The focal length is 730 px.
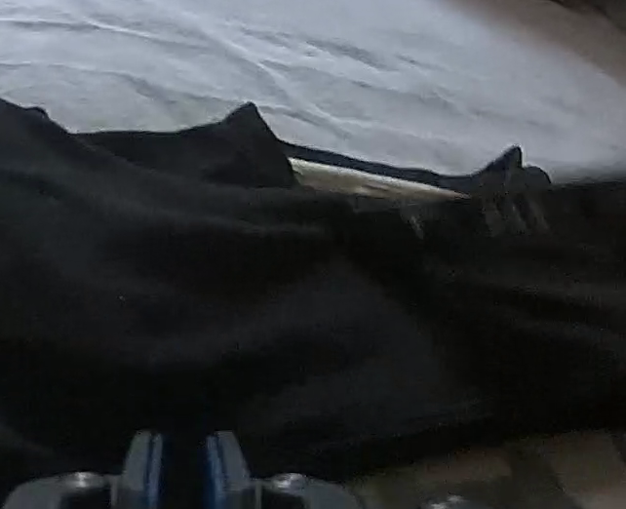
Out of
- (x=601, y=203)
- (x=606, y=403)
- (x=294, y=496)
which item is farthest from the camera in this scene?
(x=606, y=403)

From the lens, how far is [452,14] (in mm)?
675

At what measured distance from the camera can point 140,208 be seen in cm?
19.9

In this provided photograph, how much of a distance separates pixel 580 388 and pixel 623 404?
0.022 meters

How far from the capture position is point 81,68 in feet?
1.016

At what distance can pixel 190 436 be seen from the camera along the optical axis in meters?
0.161

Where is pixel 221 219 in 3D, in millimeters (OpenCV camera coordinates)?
(-26, -10, 212)

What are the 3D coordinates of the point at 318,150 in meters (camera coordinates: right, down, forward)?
(0.003, -0.045, 0.319)

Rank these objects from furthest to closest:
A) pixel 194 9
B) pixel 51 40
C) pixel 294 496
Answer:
pixel 194 9 → pixel 51 40 → pixel 294 496

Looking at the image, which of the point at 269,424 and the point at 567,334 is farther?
the point at 567,334

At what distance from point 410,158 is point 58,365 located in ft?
0.779

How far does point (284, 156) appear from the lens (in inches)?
11.05

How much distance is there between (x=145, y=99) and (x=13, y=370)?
0.594 ft

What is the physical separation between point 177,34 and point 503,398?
0.888 feet

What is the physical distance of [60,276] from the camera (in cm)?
17.3

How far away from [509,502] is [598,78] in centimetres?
60.1

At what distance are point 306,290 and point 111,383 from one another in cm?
7.1

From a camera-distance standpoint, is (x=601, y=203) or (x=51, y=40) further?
(x=51, y=40)

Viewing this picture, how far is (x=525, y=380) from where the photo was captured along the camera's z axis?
0.219m

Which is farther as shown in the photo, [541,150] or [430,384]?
[541,150]

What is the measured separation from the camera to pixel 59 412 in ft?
0.496

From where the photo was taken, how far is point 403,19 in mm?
584

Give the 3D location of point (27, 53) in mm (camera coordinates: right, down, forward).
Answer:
(-128, -94, 308)
